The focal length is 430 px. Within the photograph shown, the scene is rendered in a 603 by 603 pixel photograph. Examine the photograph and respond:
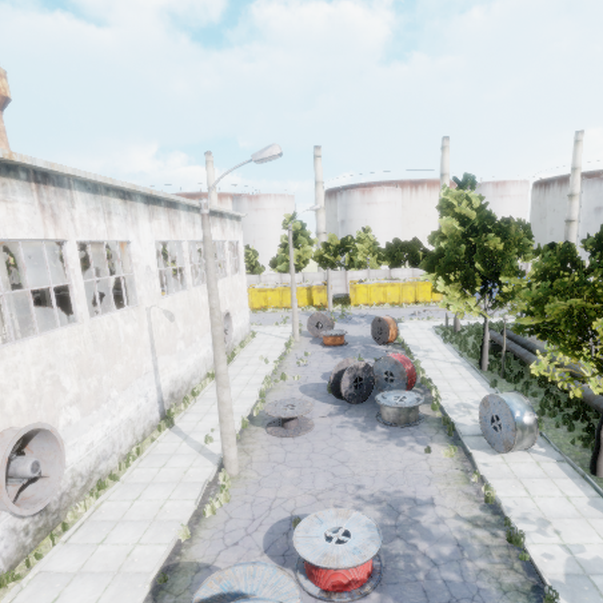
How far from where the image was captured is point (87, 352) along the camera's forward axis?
14.2 meters

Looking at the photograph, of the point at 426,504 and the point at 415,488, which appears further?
the point at 415,488

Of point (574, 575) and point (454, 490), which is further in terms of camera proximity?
point (454, 490)

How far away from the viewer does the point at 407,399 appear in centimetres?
1771

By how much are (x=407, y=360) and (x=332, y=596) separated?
12.8 m

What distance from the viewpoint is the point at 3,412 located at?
10591 millimetres

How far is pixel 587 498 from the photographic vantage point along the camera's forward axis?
37.7ft

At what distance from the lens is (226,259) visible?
104 feet

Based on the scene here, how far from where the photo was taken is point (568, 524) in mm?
10427

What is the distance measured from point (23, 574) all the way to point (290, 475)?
7485mm

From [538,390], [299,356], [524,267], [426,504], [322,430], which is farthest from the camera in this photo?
[524,267]

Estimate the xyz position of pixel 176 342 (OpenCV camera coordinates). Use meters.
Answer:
(-6.15, 2.15, 21.40)

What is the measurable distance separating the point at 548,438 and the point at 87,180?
18.7 metres

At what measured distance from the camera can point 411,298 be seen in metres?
49.4

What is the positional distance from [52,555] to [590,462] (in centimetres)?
1585

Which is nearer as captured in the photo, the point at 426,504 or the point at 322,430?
the point at 426,504

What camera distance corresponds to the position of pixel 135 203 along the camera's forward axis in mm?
18287

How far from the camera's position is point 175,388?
20.8 metres

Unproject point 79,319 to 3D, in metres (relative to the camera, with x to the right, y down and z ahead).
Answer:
(-7.14, 0.68, 14.14)

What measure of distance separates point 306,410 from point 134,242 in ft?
32.0

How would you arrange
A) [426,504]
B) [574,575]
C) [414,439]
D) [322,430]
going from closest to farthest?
[574,575] → [426,504] → [414,439] → [322,430]

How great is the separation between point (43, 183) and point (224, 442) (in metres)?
9.38

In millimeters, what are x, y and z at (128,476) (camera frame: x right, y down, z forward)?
(-5957, 6139, 14494)
